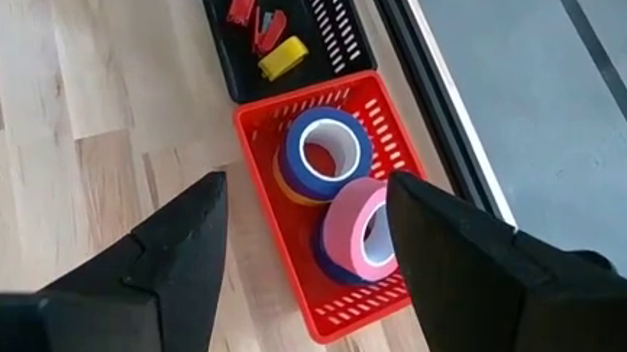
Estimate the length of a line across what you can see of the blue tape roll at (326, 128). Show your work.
Real span ≈ 6.7 cm
Edge pixels: (284, 180), (361, 124)
Apparent span = √((361 - 284)² + (180 - 124)²) = 95 px
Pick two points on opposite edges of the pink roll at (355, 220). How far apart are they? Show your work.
Real span ≈ 5.9 cm
Edge pixels: (350, 182), (364, 279)
Apparent span = √((364 - 350)² + (279 - 182)²) = 98 px
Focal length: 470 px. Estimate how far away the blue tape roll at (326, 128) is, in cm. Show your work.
Depth = focal length × real span / apparent span = 470 × 6.7 / 95 = 33.1 cm
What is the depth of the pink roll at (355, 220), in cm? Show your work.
Depth = focal length × real span / apparent span = 470 × 5.9 / 98 = 28.3 cm
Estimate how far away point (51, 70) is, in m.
0.353
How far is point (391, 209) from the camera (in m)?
0.101
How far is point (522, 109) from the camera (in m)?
1.470
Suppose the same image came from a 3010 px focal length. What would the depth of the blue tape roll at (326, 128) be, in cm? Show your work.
Depth = focal length × real span / apparent span = 3010 × 6.7 / 95 = 212.3 cm
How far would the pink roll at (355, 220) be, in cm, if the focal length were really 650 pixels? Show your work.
Depth = focal length × real span / apparent span = 650 × 5.9 / 98 = 39.1 cm
